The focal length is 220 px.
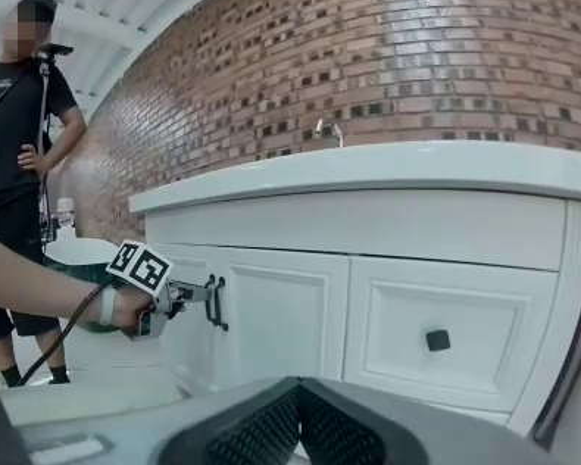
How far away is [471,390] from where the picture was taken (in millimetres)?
215

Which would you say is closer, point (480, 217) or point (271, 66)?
point (480, 217)

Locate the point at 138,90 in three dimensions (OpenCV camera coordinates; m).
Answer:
(-1.350, -1.310, 1.667)

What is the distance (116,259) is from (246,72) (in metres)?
1.108

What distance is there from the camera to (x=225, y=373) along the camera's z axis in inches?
18.67

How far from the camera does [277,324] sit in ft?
1.279

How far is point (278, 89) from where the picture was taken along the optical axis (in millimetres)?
938

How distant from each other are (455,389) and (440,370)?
4.2 cm

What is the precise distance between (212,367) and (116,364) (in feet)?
3.219

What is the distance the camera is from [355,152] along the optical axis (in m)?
0.280

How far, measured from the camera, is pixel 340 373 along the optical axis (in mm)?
324

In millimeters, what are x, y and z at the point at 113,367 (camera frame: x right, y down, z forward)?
(-1008, 712, 923)

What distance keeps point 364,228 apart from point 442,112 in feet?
2.137

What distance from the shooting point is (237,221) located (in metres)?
0.432

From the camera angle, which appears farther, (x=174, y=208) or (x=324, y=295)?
(x=174, y=208)

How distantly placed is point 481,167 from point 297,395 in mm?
288

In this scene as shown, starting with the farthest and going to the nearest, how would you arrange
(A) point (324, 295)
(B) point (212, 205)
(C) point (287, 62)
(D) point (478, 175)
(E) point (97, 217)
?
(E) point (97, 217)
(C) point (287, 62)
(B) point (212, 205)
(A) point (324, 295)
(D) point (478, 175)

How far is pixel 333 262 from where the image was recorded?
0.333m

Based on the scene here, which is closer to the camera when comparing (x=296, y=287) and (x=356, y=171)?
(x=356, y=171)

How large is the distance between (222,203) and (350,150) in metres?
0.277

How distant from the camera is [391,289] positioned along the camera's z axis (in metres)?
0.286

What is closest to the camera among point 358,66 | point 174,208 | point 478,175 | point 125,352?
point 478,175

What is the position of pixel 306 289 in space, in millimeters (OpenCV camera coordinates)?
(27, 93, 358)
